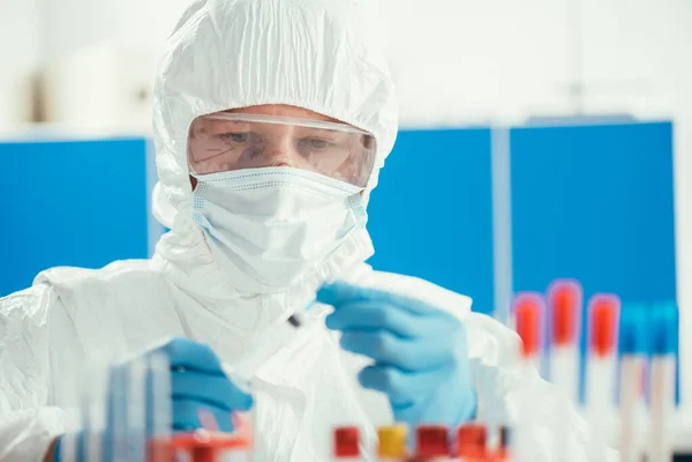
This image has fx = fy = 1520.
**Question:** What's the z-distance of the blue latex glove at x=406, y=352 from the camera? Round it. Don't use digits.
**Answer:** one hundred centimetres

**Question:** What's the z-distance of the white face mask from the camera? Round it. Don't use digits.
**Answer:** one hundred twenty-three centimetres

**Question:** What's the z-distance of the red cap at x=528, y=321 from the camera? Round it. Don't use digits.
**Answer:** eighty-nine centimetres

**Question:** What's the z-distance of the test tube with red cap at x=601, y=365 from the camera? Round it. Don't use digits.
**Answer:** eighty-eight centimetres

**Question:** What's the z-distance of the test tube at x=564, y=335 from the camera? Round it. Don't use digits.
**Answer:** eighty-eight centimetres

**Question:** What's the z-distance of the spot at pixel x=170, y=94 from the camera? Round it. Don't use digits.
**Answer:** one hundred twenty-nine centimetres

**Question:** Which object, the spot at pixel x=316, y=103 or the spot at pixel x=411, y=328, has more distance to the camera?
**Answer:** the spot at pixel x=316, y=103

